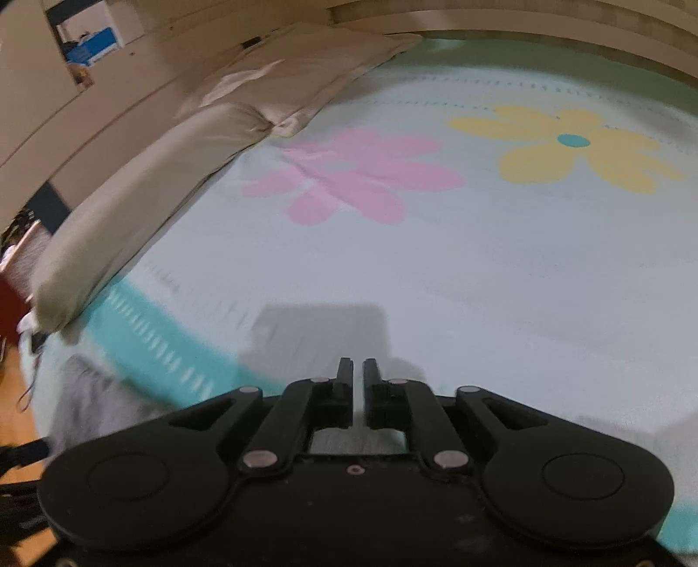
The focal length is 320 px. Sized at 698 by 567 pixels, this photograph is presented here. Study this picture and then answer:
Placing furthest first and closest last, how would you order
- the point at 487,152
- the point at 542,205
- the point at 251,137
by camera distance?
the point at 251,137, the point at 487,152, the point at 542,205

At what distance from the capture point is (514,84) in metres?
0.477

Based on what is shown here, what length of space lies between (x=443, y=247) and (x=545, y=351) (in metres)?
0.128

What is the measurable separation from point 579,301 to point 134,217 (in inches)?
25.99

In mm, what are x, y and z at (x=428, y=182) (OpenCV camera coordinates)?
(78, -128, 343)

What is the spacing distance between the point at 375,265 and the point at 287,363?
0.115 meters

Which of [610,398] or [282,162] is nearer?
[610,398]

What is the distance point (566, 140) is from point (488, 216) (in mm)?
212

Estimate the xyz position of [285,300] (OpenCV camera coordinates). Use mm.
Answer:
(-67, 4, 291)

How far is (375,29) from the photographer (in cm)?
82.5

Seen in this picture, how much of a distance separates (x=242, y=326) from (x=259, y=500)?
256mm

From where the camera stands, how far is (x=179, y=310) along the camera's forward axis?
0.325m

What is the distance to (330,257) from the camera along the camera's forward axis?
310 mm

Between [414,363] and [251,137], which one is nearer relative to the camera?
[414,363]

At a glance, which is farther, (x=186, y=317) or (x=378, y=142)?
(x=378, y=142)

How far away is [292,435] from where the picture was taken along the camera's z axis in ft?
0.220

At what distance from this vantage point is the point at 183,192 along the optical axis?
1.735ft

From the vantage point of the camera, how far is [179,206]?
0.492 meters

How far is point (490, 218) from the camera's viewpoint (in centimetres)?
28.7

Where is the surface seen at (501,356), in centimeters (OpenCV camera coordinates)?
(10.1, 4.2, 21.0)

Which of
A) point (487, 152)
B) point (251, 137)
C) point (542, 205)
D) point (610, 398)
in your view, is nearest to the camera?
point (610, 398)

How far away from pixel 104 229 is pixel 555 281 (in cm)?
65.7

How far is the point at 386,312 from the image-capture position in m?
0.256
